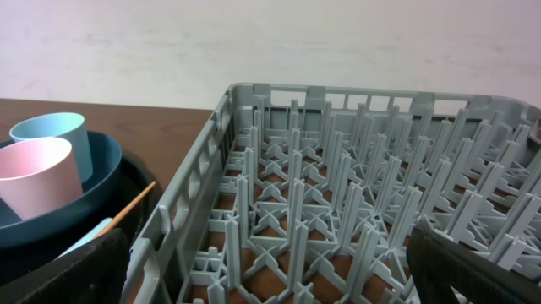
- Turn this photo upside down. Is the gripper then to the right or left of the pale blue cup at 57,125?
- Left.
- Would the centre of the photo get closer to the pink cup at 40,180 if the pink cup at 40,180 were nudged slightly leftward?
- No.
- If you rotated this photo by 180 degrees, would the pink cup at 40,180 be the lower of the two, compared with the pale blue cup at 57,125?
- No.
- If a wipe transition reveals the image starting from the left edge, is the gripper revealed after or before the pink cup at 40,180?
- After.
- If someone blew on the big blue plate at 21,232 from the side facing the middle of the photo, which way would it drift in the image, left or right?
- Left.
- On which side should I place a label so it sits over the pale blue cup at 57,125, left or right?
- Left.
